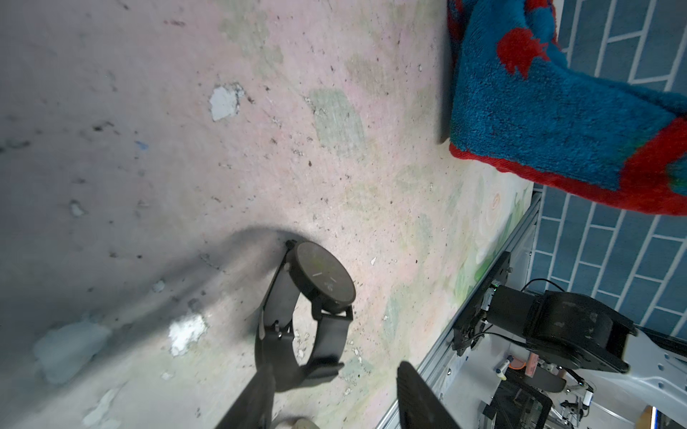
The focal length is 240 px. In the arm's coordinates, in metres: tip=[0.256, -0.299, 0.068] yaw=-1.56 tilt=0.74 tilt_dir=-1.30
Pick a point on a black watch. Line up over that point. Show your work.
Black watch: at (311, 273)
Going straight down, the gripper lands at: (316, 346)
Error right in the picture ≈ 0.008 m (as if seen from straight overhead; perspective puts the point's pixel left of the landing spot)
Error up in the picture ≈ 0.025 m
Picture right, in the arm's axes = (cos(yaw), sin(yaw)) = (cos(-1.56), sin(-1.56)) = (0.011, -1.000)
Picture up, in the arm's axes = (-sin(yaw), cos(yaw)) = (1.000, 0.011)
Move = error right · picture right + error up · picture up = 0.008 · (0.011, -1.000) + 0.025 · (1.000, 0.011) = (0.025, -0.008) m
New position = tip + move = (0.256, -0.299) + (0.025, -0.008) = (0.281, -0.307) m
Length of the move = √(0.025² + (-0.008)²) = 0.026 m
Lined up already (within 0.02 m)? 0.026 ≥ 0.02, so no
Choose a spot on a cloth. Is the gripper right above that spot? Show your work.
Cloth: at (590, 136)
Going straight down, the gripper lands at: (316, 346)
Error right in the picture ≈ 0.162 m
Error up in the picture ≈ 0.083 m
Picture right, in the arm's axes = (cos(yaw), sin(yaw)) = (cos(-1.56), sin(-1.56)) = (0.011, -1.000)
Picture up, in the arm's axes = (-sin(yaw), cos(yaw)) = (1.000, 0.011)
Move = error right · picture right + error up · picture up = 0.162 · (0.011, -1.000) + 0.083 · (1.000, 0.011) = (0.085, -0.161) m
New position = tip + move = (0.256, -0.299) + (0.085, -0.161) = (0.341, -0.460) m
Length of the move = √(0.085² + (-0.161)²) = 0.182 m
Lined up (within 0.02 m)? 0.182 ≥ 0.02, so no
